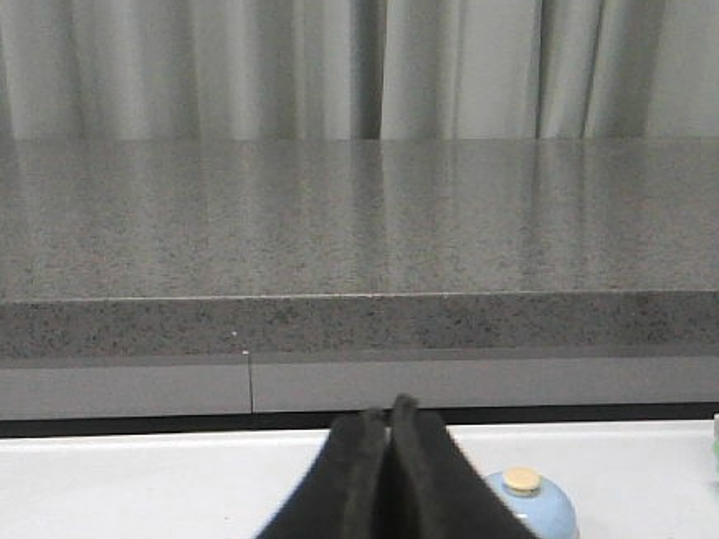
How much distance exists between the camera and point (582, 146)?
3.401ft

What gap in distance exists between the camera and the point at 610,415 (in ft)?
1.817

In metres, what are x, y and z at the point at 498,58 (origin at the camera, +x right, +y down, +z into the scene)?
(0.184, -0.279, 1.072)

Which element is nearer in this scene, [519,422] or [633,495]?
[633,495]

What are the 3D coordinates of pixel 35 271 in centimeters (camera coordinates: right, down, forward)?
(-22.0, 0.2, 56.2)

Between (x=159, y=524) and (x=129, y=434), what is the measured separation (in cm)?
11.2

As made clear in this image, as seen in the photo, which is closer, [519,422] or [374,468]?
[374,468]

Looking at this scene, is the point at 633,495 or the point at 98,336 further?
the point at 98,336

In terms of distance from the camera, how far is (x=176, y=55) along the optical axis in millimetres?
1100

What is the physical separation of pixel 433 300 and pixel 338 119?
2.092 feet

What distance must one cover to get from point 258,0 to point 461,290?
26.61 inches

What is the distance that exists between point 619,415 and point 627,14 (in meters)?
0.697

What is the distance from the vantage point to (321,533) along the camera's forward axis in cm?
8.4

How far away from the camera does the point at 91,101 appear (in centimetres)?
112.5

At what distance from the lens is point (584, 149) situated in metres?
1.009

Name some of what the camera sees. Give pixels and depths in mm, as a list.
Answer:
- bell [541,508]: 406 mm

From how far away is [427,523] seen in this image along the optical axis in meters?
0.086

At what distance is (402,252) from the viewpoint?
1.969 ft
